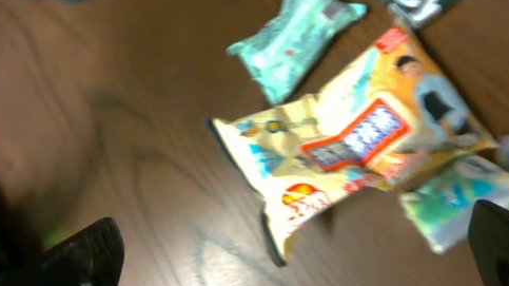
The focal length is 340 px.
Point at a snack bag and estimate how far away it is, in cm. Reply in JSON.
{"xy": [437, 205], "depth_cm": 24.2}
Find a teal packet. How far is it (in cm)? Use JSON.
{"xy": [278, 53], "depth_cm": 31.3}
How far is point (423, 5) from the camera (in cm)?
30.1
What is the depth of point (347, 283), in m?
0.290
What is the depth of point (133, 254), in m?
0.342
